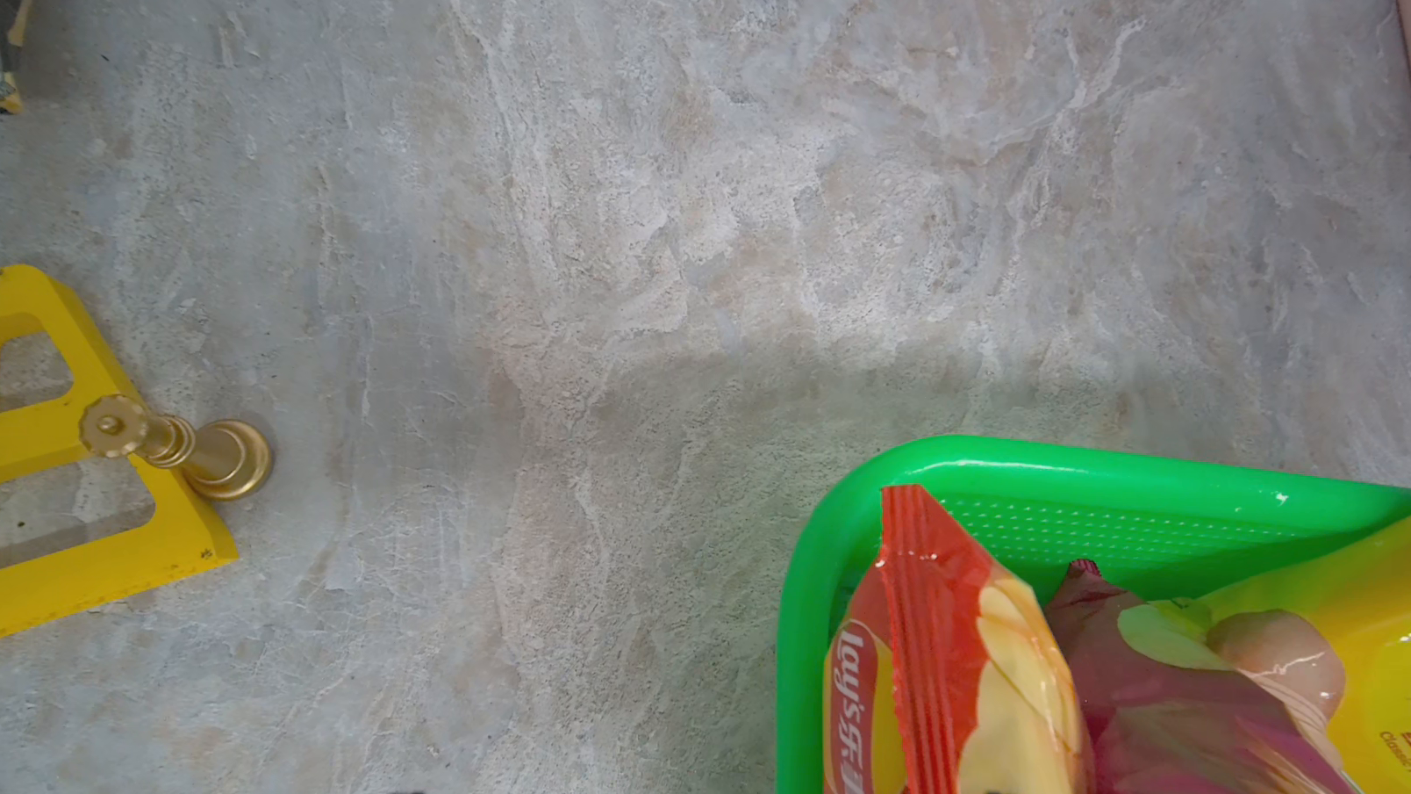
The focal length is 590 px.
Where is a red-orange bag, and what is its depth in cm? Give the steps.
Pixel: (942, 656)
Edge pixels: (826, 733), (1086, 739)
Span in pixels = √((1086 − 826)² + (739 − 733)²) = 260 px
Actual span ≈ 5.3 cm
Depth = focal length × actual span / span in pixels = 590 × 5.3 / 260 = 12.0 cm
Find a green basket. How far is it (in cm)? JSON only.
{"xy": [1182, 528], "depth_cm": 23.1}
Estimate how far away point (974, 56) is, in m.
0.345
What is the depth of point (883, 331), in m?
0.311
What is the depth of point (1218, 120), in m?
0.381
